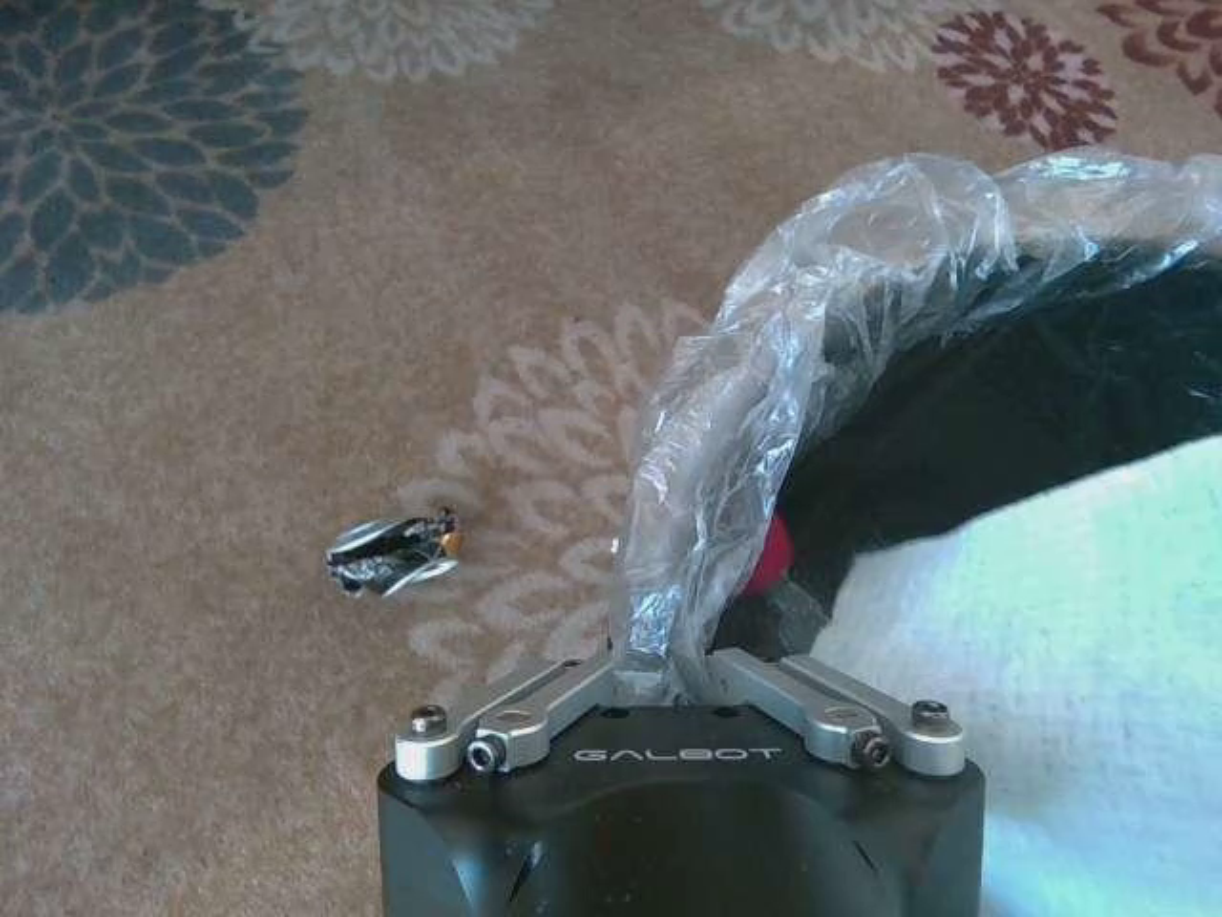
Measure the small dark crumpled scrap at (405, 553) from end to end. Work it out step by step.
True size: about 7.8 cm
Edges: (328, 567), (459, 544)
Size in pixels = sqrt((459 - 328)^2 + (567 - 544)^2) = 133 px
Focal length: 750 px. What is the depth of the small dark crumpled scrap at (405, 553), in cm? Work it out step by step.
Depth = focal length * true size / size in pixels = 750 * 7.8 / 133 = 44.0 cm
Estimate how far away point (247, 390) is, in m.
0.528
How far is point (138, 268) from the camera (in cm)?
55.6
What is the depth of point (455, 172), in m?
0.639
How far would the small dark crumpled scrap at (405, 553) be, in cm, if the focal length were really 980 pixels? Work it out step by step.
Depth = focal length * true size / size in pixels = 980 * 7.8 / 133 = 57.5 cm
